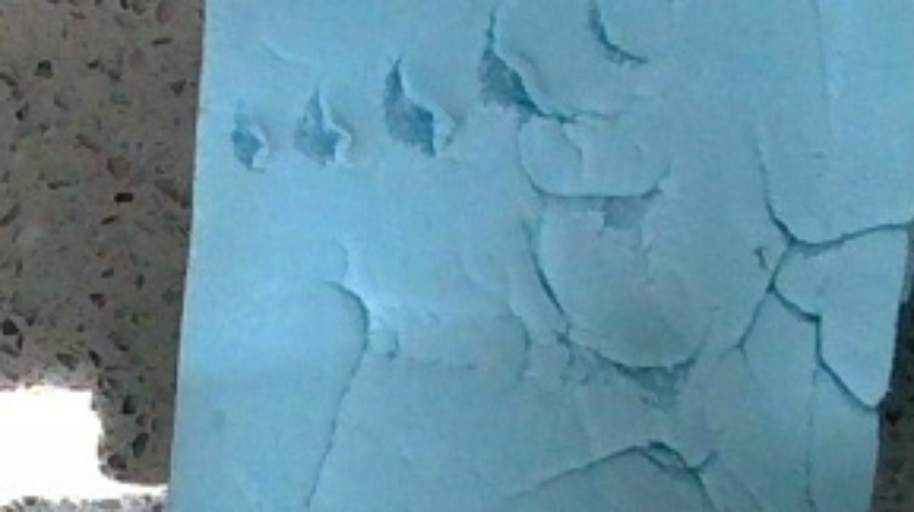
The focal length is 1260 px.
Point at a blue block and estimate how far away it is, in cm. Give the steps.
Position in the image: (558, 181)
Endpoints: (194, 243), (895, 318)
Apparent span = √((895 - 194)² + (318 - 243)²) = 705 px
Real span ≈ 5.5 cm
Depth = focal length × real span / apparent span = 1260 × 5.5 / 705 = 9.8 cm
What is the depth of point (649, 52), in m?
0.097
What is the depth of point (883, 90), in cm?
9.6
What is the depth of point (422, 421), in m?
0.100
